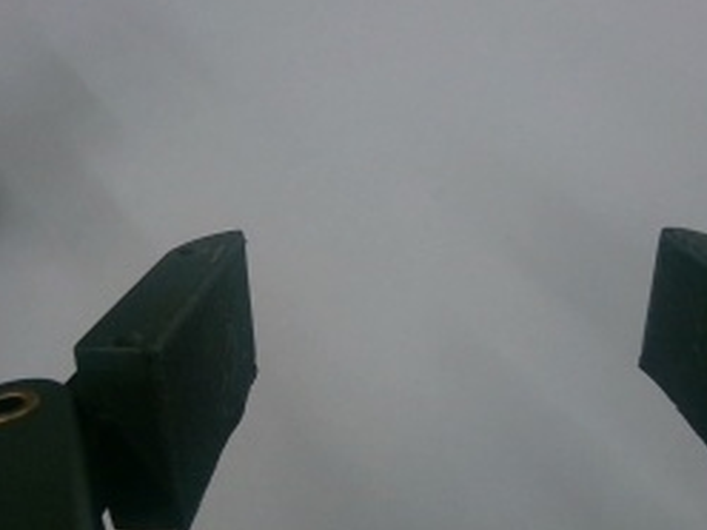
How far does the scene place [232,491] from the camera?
207mm

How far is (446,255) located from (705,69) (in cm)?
11.0

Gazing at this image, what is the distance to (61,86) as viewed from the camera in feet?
1.098

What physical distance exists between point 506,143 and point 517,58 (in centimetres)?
3.9

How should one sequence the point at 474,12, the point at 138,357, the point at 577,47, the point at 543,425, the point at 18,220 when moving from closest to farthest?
the point at 138,357 < the point at 543,425 < the point at 577,47 < the point at 474,12 < the point at 18,220

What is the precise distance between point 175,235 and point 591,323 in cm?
16.9

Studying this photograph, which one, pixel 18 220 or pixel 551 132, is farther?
pixel 18 220

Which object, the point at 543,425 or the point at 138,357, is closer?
the point at 138,357

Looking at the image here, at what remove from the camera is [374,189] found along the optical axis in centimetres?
23.6

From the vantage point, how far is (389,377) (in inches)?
8.00

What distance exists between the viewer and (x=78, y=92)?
32.8cm

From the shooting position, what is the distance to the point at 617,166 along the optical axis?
203mm

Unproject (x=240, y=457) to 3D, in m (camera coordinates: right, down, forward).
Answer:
(-0.038, 0.065, 0.211)

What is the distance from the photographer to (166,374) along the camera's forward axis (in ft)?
0.238

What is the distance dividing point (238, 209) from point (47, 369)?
0.329 feet

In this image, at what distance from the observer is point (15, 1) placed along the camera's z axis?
15.20 inches

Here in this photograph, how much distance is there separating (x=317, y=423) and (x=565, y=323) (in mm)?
87

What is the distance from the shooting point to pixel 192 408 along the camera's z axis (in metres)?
0.080

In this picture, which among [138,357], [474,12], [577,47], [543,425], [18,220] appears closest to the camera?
[138,357]

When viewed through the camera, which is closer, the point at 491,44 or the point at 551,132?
the point at 551,132

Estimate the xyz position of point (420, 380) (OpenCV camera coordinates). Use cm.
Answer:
(2.2, 3.7, 19.8)

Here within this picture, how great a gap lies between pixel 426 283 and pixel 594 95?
92 millimetres

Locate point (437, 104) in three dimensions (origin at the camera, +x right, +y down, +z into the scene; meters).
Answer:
(0.033, -0.063, 0.242)
